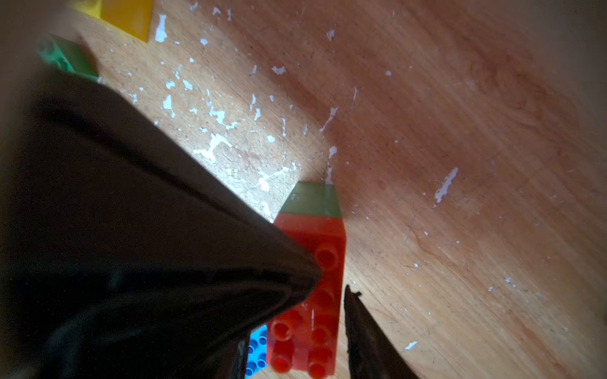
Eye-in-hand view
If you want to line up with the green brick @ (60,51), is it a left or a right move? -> Looks like left.
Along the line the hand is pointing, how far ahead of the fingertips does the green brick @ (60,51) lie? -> 128 mm along the approach axis.
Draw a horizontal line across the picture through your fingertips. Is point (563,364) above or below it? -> Point (563,364) appears below the fingertips in the picture.
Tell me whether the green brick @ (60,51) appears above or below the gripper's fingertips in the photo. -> The green brick @ (60,51) appears above the gripper's fingertips in the photo.
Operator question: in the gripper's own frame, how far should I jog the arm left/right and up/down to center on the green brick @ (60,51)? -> Go 188 mm left and 101 mm up.
